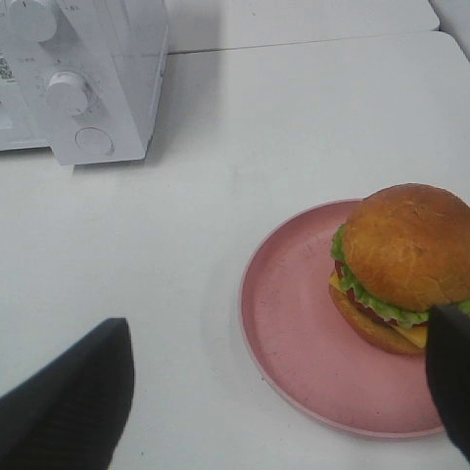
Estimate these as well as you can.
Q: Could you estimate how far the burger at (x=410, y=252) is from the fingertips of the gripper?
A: About 223 mm
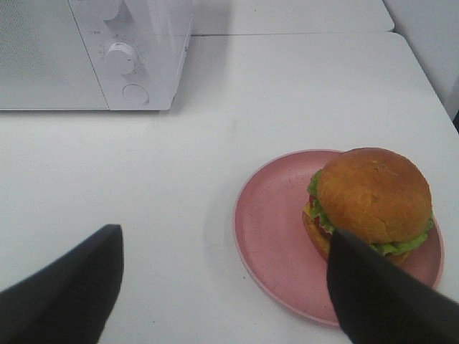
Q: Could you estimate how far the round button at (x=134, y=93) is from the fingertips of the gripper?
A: About 432 mm
